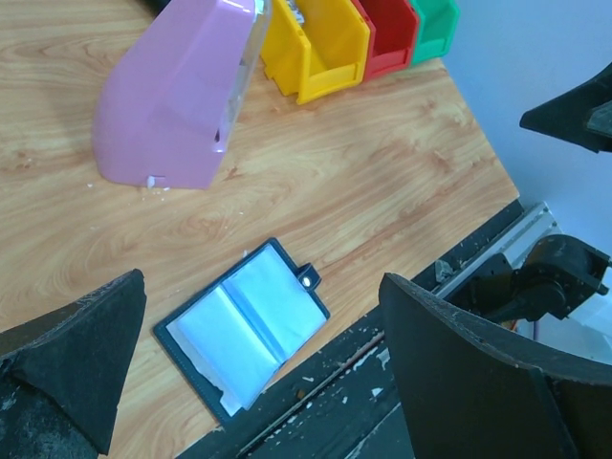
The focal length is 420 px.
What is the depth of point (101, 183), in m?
0.369
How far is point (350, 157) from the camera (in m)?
0.534
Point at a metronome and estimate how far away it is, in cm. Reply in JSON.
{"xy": [175, 88], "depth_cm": 28.3}
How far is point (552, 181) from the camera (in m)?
0.717
